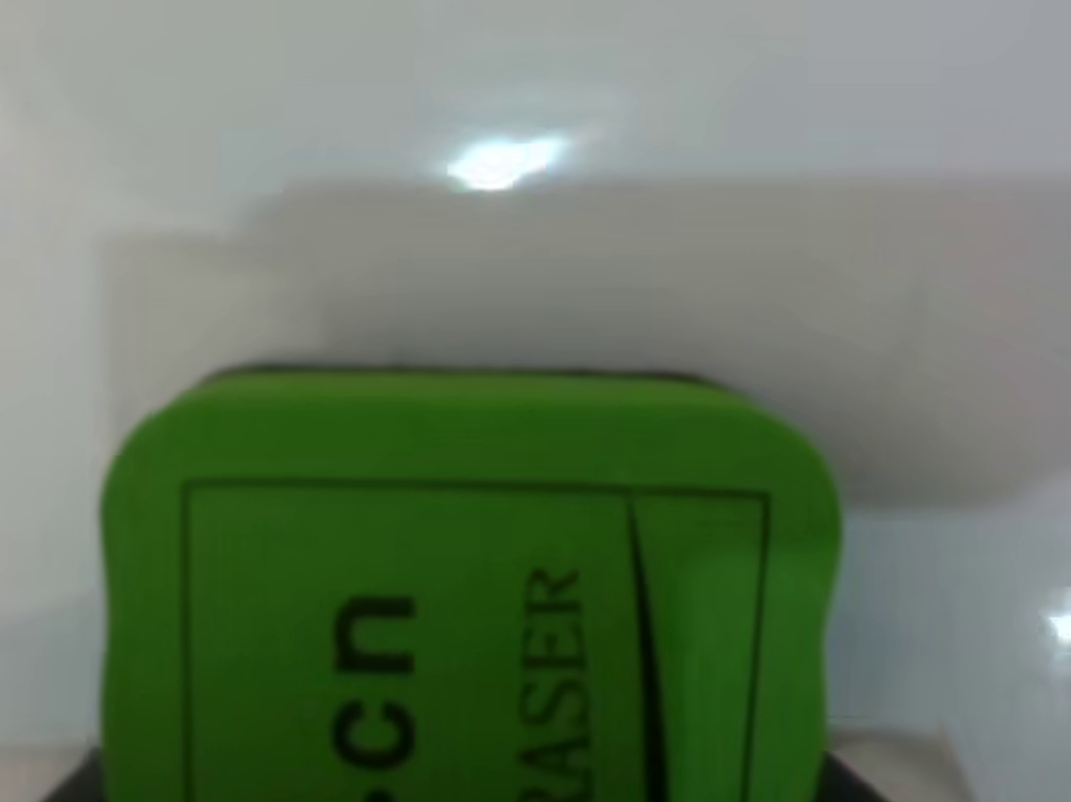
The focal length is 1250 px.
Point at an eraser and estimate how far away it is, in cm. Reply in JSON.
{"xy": [466, 675], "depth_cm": 9.6}
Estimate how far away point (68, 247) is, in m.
0.118
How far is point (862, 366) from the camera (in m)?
0.125
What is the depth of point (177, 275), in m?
0.119
